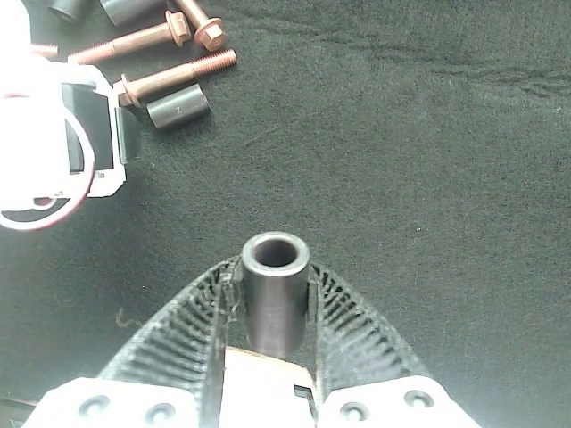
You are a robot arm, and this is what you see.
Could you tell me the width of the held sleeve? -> 0.019 meters
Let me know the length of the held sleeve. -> 0.042 meters
